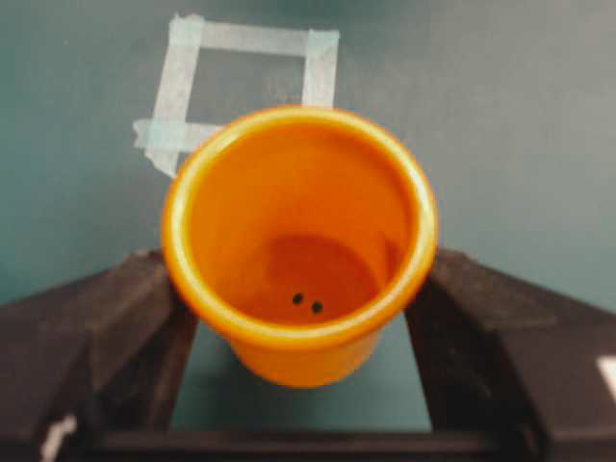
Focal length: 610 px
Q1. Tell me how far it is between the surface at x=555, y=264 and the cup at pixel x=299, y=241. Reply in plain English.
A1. They're about 9.3 centimetres apart.

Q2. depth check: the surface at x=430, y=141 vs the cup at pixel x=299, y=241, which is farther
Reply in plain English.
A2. I'd go with the surface at x=430, y=141.

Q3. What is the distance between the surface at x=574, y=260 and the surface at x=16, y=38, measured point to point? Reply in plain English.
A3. The distance is about 21.7 centimetres.

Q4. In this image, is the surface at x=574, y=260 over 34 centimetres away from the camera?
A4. No

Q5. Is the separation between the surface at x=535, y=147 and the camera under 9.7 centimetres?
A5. No

